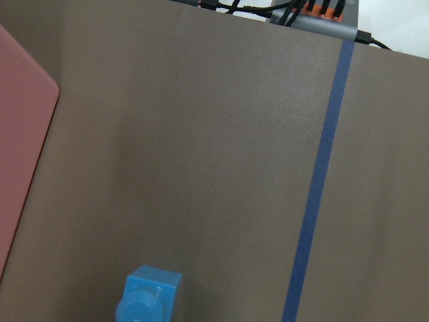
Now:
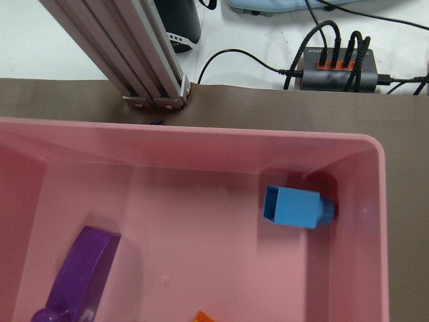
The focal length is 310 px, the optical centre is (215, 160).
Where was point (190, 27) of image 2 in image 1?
out of view
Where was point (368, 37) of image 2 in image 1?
out of view
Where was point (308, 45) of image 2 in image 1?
out of view
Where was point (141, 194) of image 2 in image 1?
out of view
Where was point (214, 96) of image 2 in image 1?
out of view
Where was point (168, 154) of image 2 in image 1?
out of view
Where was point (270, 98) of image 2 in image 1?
out of view
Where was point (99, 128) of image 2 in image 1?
out of view
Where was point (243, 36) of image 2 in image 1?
out of view
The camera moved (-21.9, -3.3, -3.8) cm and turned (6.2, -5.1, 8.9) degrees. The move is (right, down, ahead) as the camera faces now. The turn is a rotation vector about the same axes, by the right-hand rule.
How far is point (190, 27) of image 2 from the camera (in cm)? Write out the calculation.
Match in image 1: out of view, so can't triangulate
Depth by eye ≈ 44.6 cm
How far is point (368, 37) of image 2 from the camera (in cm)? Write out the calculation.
Match in image 1: out of view, so can't triangulate
Depth by eye ≈ 36.4 cm
